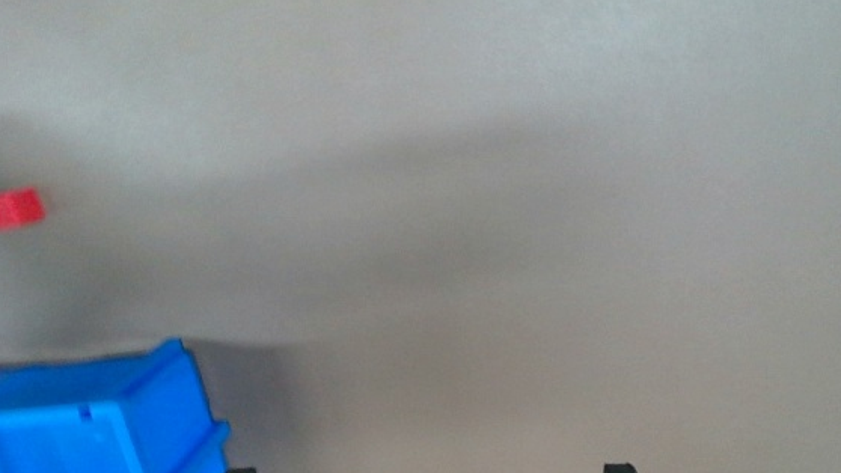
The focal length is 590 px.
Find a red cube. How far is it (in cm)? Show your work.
Pixel: (14, 211)
Edges: (10, 189), (17, 228)
Size in the image = sqrt((17 - 10)**2 + (228 - 189)**2) = 40 px
Real size ~ 4.2 cm
Depth = focal length * real size / size in the image = 590 * 4.2 / 40 = 62.0 cm
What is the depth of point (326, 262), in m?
0.640
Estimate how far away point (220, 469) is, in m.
0.711
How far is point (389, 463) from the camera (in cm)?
71.2
